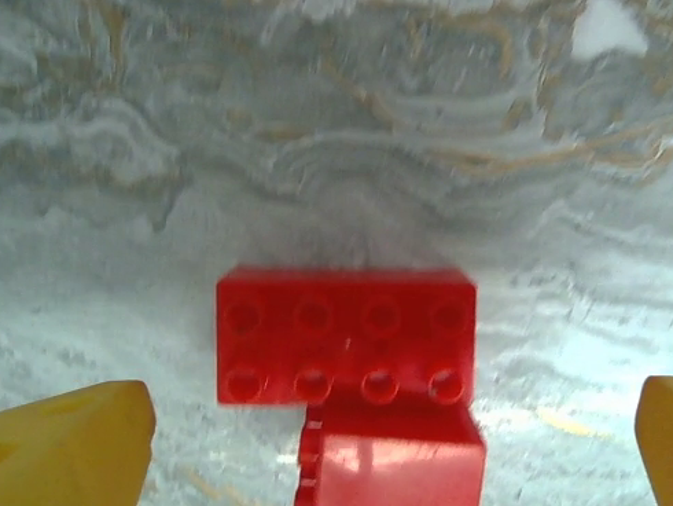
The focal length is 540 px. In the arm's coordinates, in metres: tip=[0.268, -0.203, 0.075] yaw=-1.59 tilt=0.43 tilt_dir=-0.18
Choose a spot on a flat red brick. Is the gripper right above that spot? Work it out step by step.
Flat red brick: pixel (344, 334)
Spot straight below the gripper: (380, 350)
Gap right in the image ~ -0.009 m
Gap up in the image ~ 0.004 m
Image right, in the arm's axes = (cos(yaw), sin(yaw)) = (cos(-1.59), sin(-1.59)) = (-0.019, -1.000)
Image up, in the arm's axes = (-sin(yaw), cos(yaw)) = (1.000, -0.019)
Move = gap right * image right + gap up * image up = -0.009 * (-0.019, -1.000) + 0.004 * (1.000, -0.019) = (0.004, 0.009) m
New position = tip + move = (0.268, -0.203) + (0.004, 0.009) = (0.272, -0.194) m
Distance to move = sqrt(0.004**2 + 0.009**2) = 0.010 m
Lined up (within 0.02 m)? 0.010 < 0.02, so yes
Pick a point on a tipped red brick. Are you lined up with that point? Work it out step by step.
Tipped red brick: pixel (392, 475)
Spot straight below the gripper: (380, 350)
Gap right in the image ~ 0.001 m
Gap up in the image ~ -0.026 m
Image right, in the arm's axes = (cos(yaw), sin(yaw)) = (cos(-1.59), sin(-1.59)) = (-0.019, -1.000)
Image up, in the arm's axes = (-sin(yaw), cos(yaw)) = (1.000, -0.019)
Move = gap right * image right + gap up * image up = 0.001 * (-0.019, -1.000) + (-0.026) * (1.000, -0.019) = (-0.026, -0.001) m
New position = tip + move = (0.268, -0.203) + (-0.026, -0.001) = (0.242, -0.204) m
Distance to move = sqrt((-0.026)**2 + (-0.001)**2) = 0.026 m
Lined up (within 0.02 m)? 0.026 >= 0.02, so no
